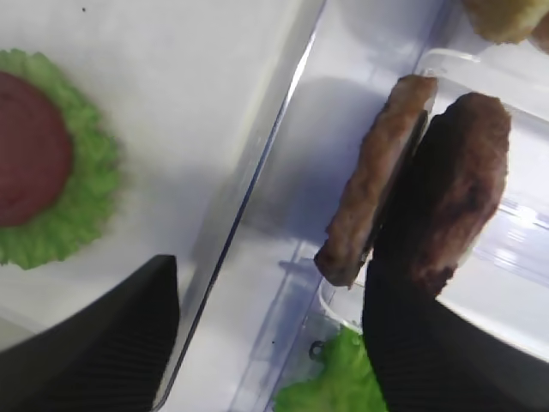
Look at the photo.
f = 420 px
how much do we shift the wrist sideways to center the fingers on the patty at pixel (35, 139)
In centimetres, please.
Left: 12.1 centimetres
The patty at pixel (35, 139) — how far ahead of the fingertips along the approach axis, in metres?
0.105 metres
